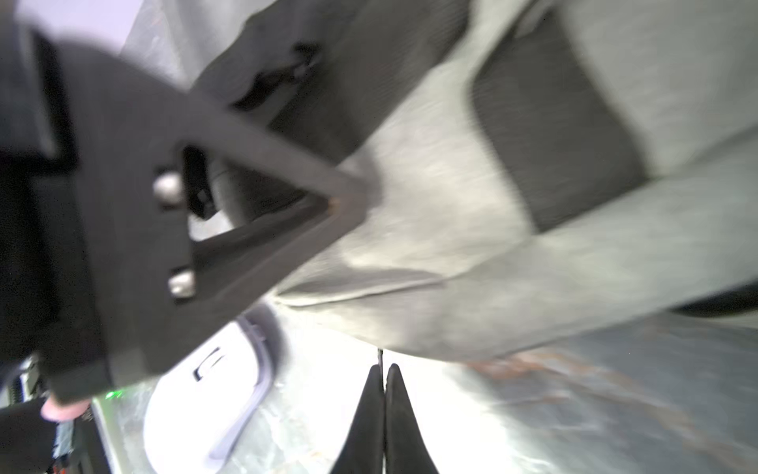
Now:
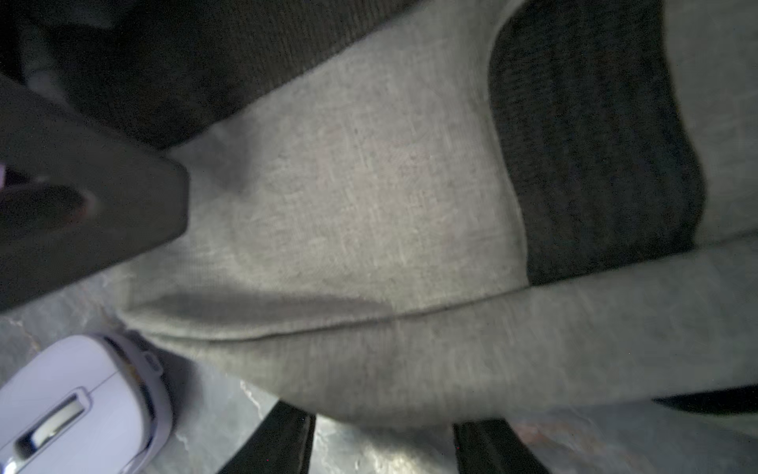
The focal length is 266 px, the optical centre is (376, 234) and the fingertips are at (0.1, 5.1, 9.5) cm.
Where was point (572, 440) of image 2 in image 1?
[563, 365]
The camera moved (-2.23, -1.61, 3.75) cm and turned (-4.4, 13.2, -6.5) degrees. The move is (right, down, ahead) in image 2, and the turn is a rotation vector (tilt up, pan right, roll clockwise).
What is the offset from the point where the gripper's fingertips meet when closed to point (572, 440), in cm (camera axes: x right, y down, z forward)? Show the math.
Same point in image 1: (563, 365)
Lens distortion: small
Corrected for the turn = (563, 365) rotated by (4.4, -13.2, 6.5) degrees = (467, 342)
Disparity in x = 467 - 572 = -105 px
Pixels from centre = 467 - 376 = 91 px
Depth = (focal length × move right - pixels from centre × move ahead) / disparity = (266 × (-2.23) - 91 × 3.75) / (-105) = (-593.18 - 341.25) / (-105) = -934.43 / (-105) = 8.9 cm
Right of the camera ≈ 6.6 cm
Down from the camera ≈ 6.4 cm
From the fingertips = (right, down, depth) - fingertips = (6.6, 6.4, 8.9) - (0.1, 5.1, 9.5) = (6.5, 1.3, -0.6) cm
Between the fingers? no
